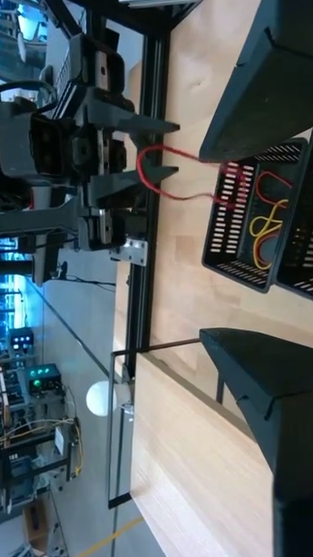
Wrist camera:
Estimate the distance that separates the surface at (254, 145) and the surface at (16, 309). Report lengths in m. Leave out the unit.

5.70

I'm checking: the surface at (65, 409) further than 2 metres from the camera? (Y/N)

Y

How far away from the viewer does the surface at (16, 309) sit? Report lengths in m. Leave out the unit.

5.18

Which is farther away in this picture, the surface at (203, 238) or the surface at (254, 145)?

surface at (203, 238)

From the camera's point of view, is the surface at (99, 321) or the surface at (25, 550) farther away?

surface at (25, 550)

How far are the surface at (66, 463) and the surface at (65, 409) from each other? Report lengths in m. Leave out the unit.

0.70

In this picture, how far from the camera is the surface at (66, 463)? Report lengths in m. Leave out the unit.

3.91

